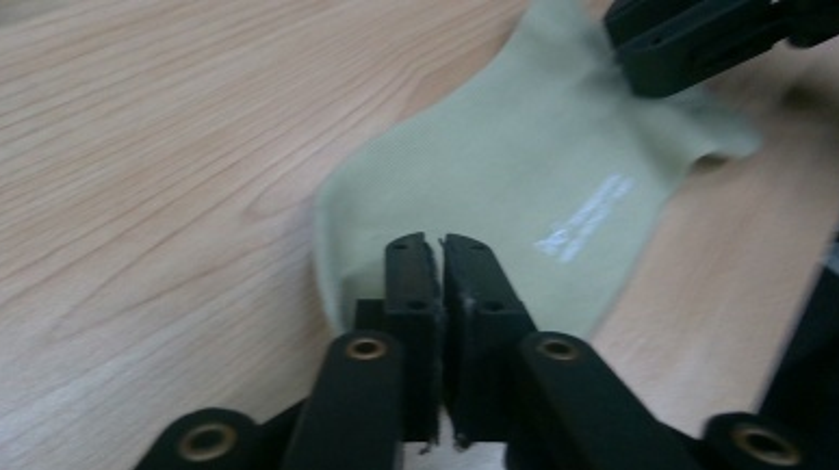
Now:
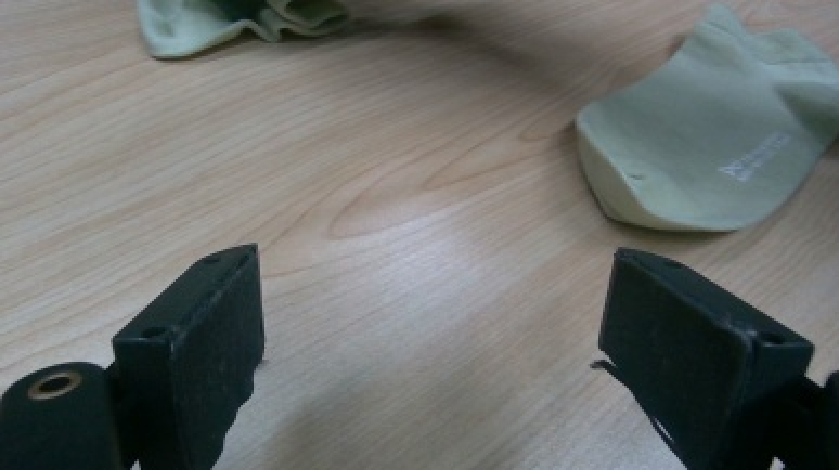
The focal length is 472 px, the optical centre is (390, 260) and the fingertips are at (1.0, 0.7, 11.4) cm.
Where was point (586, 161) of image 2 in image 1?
[322, 250]
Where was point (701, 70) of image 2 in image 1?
[526, 82]
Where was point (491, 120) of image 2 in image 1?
[209, 180]
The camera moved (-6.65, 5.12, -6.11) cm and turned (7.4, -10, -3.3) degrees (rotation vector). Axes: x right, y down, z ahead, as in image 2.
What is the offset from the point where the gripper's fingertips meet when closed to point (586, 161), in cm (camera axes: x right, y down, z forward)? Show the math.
In image 1: (322, 250)
Lens distortion: small
Corrected for the turn = (322, 250) rotated by (-7.4, 10, 3.3) degrees = (404, 310)
Parallax in x = 404 - 586 = -182 px
Pixels from centre = 404 - 390 = 14 px
Depth = (focal length × move right - pixels from centre × move ahead) / parallax = (472 × (-6.65) - 14 × (-6.11)) / (-182) = (-3138.8 - (-85.54)) / (-182) = -3053.26 / (-182) = 16.8 cm
Right of the camera = (x - centre x) × depth / focal length = (586 - 390) × 16.8 / 472 = 7.0 cm
Down from the camera = (y - centre y) × depth / focal length = (161 - 260) × 16.8 / 472 = -3.5 cm
From the fingertips = (right, down, depth) - fingertips = (7.0, -3.5, 16.8) - (1.0, 0.7, 11.4) = (6.0, -4.2, 5.4) cm
Between the fingers? no
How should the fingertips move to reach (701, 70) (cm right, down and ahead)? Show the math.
In image 1: (526, 82)
Lens distortion: small
Corrected for the turn = (526, 82) rotated by (-7.4, 10, 3.3) degrees = (622, 150)
Parallax in y = 150 - 70 = 80 px
Pixels from centre = 150 - 260 = -110 px
Depth = (focal length × move down - pixels from centre × move ahead) / parallax = (472 × 5.12 - (-110) × (-6.11)) / 80 = (2416.64 - 672.1) / 80 = 1744.54 / 80 = 21.8 cm
Right of the camera ≈ 14.5 cm
Down from the camera ≈ -8.9 cm
From the fingertips = (right, down, depth) - fingertips = (14.5, -8.9, 21.8) - (1.0, 0.7, 11.4) = (13.5, -9.6, 10.4) cm
Between the fingers? no
